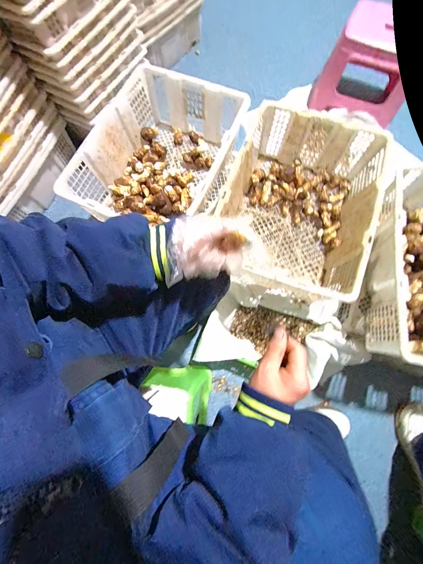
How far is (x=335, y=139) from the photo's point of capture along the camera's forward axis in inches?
26.40

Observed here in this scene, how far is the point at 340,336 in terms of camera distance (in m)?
0.646

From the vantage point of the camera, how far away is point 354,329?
0.632 metres

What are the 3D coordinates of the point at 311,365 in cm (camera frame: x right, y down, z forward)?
(27.4, 22.9, 66.9)

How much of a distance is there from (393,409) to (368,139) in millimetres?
747

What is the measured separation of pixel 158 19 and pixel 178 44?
170mm

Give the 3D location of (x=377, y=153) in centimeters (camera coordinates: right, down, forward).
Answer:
(42.1, -32.6, 61.9)

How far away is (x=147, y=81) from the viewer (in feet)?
2.400

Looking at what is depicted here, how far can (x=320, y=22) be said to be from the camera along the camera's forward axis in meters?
1.270

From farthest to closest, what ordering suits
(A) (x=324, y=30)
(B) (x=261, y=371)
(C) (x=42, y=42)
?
(A) (x=324, y=30) > (C) (x=42, y=42) > (B) (x=261, y=371)

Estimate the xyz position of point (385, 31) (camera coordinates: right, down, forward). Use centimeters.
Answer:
(56.4, -81.3, 79.2)

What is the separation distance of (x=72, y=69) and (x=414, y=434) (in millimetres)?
1379

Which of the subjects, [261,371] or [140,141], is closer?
[261,371]

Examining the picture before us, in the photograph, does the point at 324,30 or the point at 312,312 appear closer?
the point at 312,312

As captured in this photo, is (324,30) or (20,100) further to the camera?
(324,30)

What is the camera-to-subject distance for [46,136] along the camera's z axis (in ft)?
2.768

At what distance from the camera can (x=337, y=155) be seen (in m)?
0.691

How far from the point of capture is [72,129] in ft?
3.031

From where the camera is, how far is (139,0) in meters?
0.835

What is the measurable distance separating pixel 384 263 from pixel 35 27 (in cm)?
104.8

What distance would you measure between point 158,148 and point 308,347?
2.469 ft

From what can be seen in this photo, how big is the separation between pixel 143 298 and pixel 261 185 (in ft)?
1.755

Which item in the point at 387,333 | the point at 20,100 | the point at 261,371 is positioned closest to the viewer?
the point at 261,371
